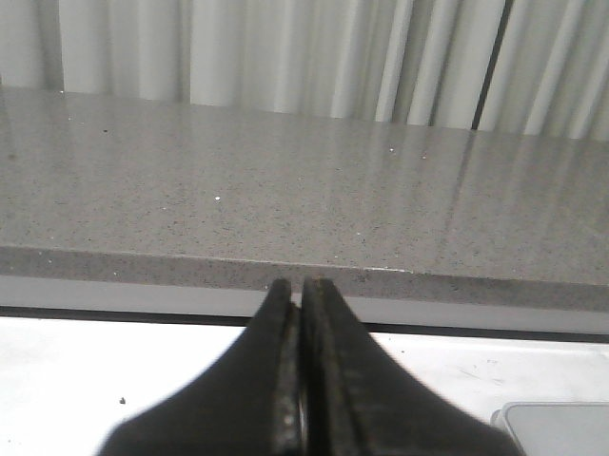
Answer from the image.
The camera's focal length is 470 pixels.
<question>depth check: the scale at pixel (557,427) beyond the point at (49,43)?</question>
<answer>no</answer>
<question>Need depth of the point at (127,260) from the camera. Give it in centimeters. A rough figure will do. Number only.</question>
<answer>51</answer>
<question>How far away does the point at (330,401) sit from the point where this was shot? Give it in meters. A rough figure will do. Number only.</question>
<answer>0.07</answer>
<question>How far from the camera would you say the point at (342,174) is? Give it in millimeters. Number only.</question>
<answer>773</answer>
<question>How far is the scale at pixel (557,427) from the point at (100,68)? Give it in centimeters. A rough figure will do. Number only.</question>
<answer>105</answer>
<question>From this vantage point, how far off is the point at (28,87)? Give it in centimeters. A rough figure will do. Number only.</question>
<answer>104</answer>
